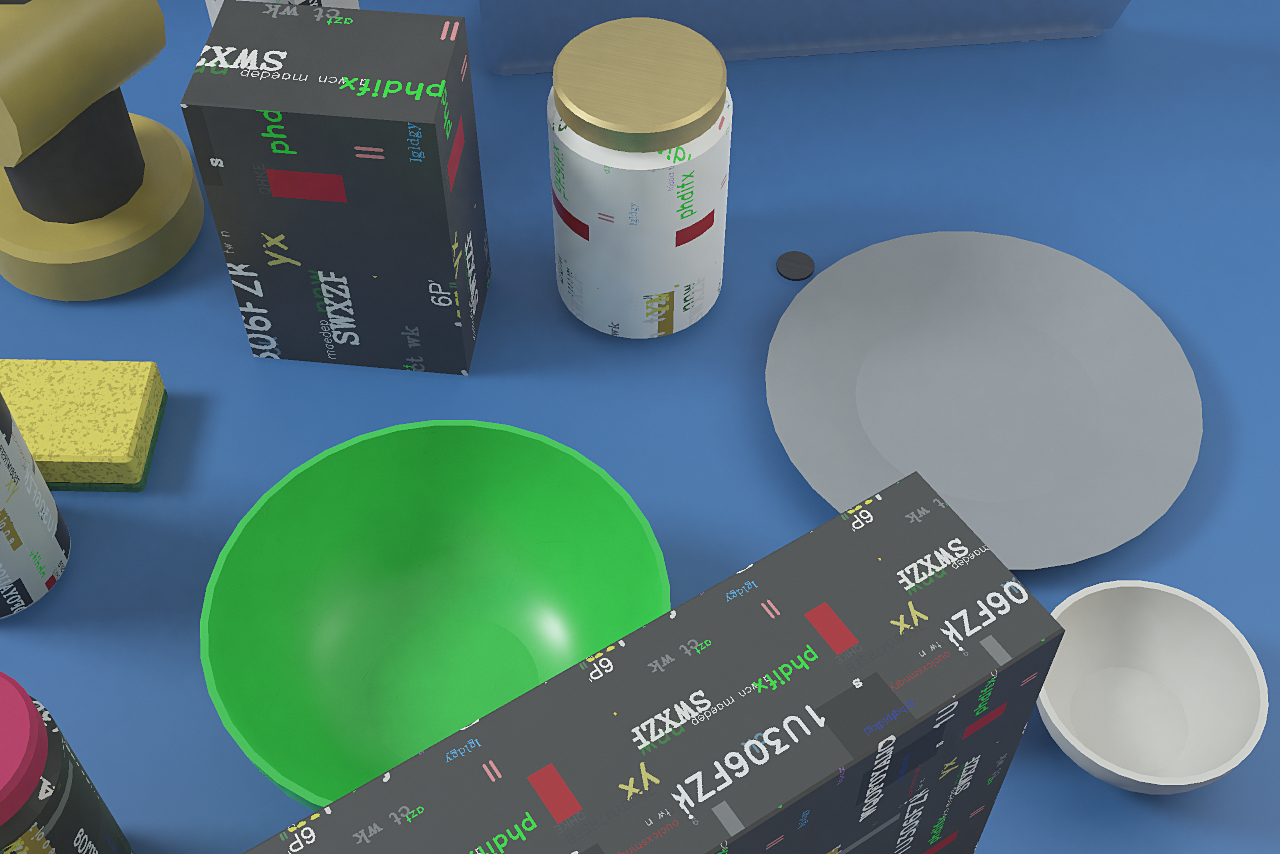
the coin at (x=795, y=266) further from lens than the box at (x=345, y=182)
Yes.
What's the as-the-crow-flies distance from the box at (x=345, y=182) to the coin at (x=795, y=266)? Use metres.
0.246
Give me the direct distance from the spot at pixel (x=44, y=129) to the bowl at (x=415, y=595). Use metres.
0.267
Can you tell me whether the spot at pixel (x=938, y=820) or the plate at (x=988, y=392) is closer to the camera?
spot at pixel (x=938, y=820)
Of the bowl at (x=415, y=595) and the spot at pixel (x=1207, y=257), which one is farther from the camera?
spot at pixel (x=1207, y=257)
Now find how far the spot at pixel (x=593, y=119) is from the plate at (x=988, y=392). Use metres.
0.231
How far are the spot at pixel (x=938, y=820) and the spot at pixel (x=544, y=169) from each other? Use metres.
0.515
